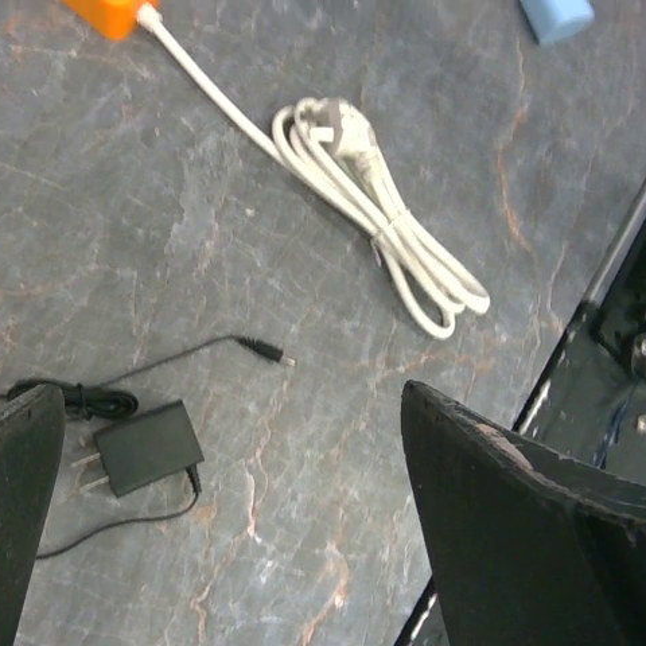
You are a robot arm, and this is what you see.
the plug at column 147, row 447 less than 30 centimeters from the end effector fingertips
Yes.
